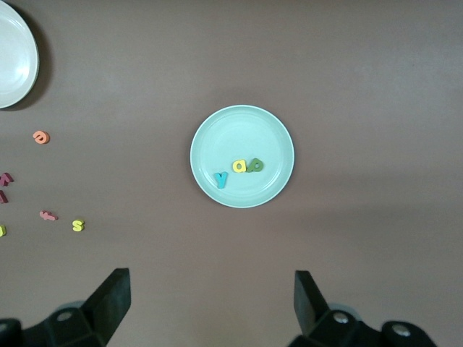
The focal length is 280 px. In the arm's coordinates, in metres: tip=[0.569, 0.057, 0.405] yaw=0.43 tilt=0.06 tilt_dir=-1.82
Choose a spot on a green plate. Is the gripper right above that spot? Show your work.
Green plate: at (239, 130)
Going straight down, the gripper lands at: (233, 171)
Gap right in the image ≈ 0.012 m
Gap up in the image ≈ 0.081 m
Image right, in the arm's axes = (cos(yaw), sin(yaw)) = (cos(0.43), sin(0.43)) = (0.909, 0.417)
Image up, in the arm's axes = (-sin(yaw), cos(yaw)) = (-0.417, 0.909)
Move = gap right × image right + gap up × image up = 0.012 × (0.909, 0.417) + 0.081 × (-0.417, 0.909) = (-0.023, 0.079) m
Target = tip + move = (0.569, 0.057) + (-0.023, 0.079) = (0.546, 0.136) m
Distance to move = √((-0.023)² + 0.079²) = 0.082 m
Lined up (within 0.02 m)? 0.082 ≥ 0.02, so no
